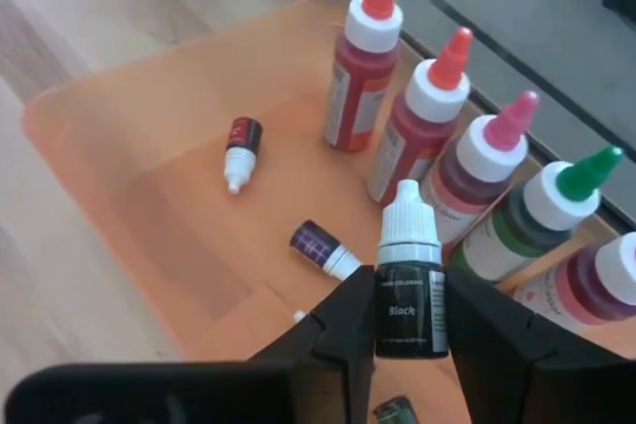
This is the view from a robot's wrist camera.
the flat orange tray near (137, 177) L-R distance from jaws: Left 0.150 metres.
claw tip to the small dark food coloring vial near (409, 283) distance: 0.014 metres.
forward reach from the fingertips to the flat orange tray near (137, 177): 0.122 metres.
